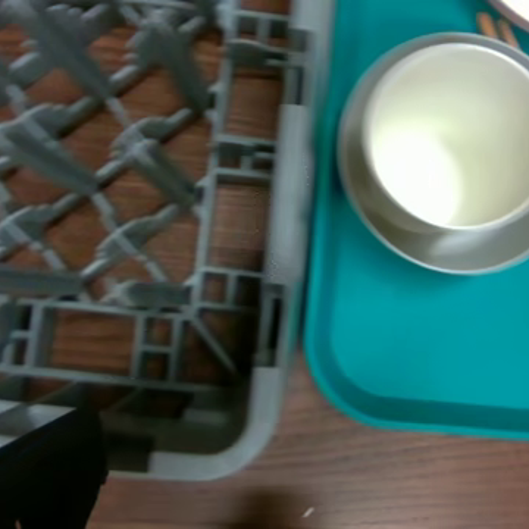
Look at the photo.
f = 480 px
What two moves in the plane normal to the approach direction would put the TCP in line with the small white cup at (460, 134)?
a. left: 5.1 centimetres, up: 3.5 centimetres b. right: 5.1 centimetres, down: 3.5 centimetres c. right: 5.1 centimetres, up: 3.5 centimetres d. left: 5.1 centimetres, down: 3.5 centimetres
c
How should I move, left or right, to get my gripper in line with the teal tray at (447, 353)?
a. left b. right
b
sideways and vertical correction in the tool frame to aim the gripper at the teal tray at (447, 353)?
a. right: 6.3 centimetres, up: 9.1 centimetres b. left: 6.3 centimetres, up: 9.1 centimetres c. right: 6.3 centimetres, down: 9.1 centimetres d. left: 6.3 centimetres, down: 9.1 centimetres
c
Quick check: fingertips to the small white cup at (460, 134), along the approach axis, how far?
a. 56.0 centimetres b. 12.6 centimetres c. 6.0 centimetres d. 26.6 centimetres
b
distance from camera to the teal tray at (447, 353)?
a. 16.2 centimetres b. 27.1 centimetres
b
